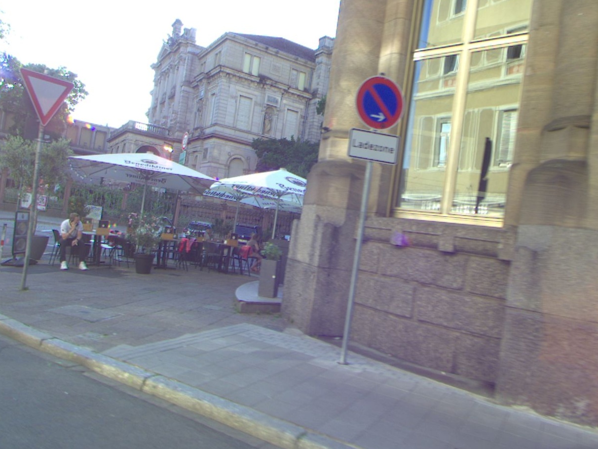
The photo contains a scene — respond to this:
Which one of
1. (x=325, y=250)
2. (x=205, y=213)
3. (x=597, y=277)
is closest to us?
(x=597, y=277)

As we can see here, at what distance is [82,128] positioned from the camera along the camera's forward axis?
7514 cm

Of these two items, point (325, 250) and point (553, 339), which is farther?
point (325, 250)

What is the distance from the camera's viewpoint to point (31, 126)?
63.6m

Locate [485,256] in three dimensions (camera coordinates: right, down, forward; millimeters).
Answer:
(2160, 355, 5613)

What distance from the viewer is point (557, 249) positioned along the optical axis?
4.75 metres

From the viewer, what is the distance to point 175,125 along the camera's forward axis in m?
47.0

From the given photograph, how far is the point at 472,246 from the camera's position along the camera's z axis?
5.61 metres

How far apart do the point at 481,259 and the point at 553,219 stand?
1019mm

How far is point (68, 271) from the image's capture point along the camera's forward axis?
34.1ft

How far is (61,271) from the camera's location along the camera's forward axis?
10.3 meters

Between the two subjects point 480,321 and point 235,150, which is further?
point 235,150

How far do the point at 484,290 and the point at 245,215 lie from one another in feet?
123

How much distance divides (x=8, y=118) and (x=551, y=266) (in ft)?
265

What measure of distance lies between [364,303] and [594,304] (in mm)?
2811

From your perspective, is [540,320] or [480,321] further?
[480,321]

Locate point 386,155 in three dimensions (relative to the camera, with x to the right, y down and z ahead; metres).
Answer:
(1.00, -0.75, 5.49)

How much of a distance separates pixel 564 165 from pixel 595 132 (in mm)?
402

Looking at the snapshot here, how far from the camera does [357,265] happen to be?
22.7 ft

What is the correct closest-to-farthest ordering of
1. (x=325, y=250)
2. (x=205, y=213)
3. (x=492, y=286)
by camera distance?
(x=492, y=286) → (x=325, y=250) → (x=205, y=213)

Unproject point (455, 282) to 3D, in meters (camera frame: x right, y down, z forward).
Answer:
(1.85, 0.66, 5.74)

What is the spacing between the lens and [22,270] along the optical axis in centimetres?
992

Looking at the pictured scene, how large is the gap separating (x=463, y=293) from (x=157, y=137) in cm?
4392
